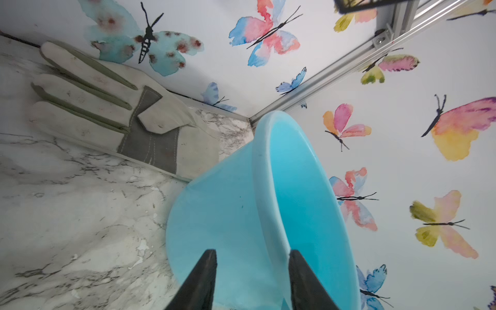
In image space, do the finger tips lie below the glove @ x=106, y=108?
Yes
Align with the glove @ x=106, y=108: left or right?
Left
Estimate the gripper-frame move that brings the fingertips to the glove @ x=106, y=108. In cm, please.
17.8 centimetres left; 4.3 centimetres up; 15.5 centimetres forward
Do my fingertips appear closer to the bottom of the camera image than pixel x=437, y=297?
No
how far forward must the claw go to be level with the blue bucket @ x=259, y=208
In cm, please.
2.7 centimetres
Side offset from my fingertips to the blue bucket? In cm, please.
0.6 centimetres right
